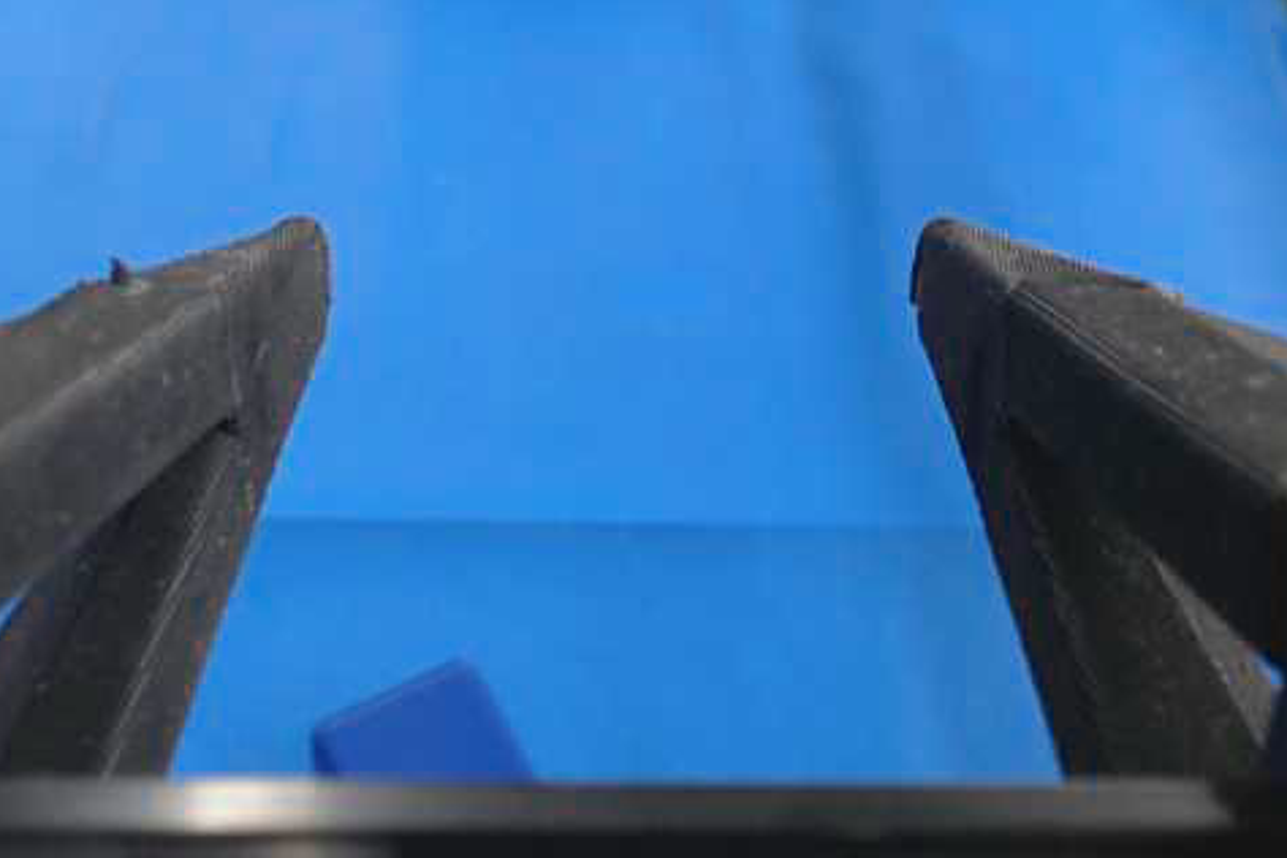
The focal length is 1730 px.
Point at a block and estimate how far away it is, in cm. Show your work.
Pixel: (422, 731)
Opposite edges: (321, 720), (506, 720)
Span in pixels = 506 - 321 = 185 px
Real span: about 4.1 cm
Depth = focal length * real span / span in pixels = 1730 * 4.1 / 185 = 38.3 cm
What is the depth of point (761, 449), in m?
0.473
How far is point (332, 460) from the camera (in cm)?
46.1
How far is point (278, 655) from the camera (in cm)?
42.3
